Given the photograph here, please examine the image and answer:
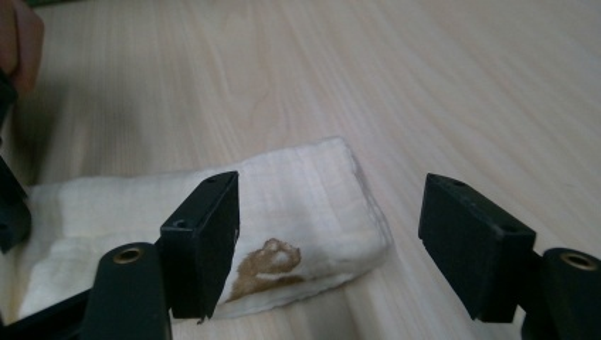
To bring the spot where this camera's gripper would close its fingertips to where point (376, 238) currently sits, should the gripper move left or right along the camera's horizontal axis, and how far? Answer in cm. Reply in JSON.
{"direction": "right", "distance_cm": 2.9}

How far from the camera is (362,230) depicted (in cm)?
15.4

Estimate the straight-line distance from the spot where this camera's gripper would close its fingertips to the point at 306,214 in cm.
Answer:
4.6

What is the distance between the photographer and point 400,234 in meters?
0.157

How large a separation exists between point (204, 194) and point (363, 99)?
0.490 feet

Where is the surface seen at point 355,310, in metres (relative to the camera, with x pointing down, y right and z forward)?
(0.064, 0.025, 0.139)

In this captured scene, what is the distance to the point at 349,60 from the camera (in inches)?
8.84

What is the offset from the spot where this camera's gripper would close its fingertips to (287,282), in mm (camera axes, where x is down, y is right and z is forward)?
(45, -15, 27)

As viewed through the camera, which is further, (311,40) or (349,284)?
(311,40)

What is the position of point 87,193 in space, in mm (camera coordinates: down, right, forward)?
(13, -113, 162)

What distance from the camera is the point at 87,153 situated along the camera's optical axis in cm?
18.9

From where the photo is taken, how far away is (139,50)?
23.9 cm

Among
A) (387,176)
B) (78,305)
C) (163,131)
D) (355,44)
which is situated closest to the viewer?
(78,305)

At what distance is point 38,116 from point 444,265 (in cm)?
25.6

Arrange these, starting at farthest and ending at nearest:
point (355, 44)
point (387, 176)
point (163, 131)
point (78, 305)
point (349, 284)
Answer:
point (355, 44)
point (163, 131)
point (387, 176)
point (349, 284)
point (78, 305)

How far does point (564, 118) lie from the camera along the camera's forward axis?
19.2cm

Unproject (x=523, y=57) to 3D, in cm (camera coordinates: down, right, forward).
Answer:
(-8.2, 16.2, 22.1)

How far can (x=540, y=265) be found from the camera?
0.063 m

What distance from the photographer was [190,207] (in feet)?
0.246

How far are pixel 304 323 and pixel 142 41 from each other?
0.239 m

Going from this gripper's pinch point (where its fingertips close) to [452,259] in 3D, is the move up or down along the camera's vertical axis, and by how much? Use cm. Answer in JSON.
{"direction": "down", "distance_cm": 1.7}

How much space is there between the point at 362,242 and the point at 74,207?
0.486ft

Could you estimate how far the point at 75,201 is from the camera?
6.27 inches

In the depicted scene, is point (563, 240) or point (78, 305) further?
point (563, 240)

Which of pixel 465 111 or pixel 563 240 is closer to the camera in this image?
pixel 563 240

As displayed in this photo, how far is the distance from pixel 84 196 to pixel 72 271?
0.162 feet

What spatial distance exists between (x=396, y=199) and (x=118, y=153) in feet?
0.549
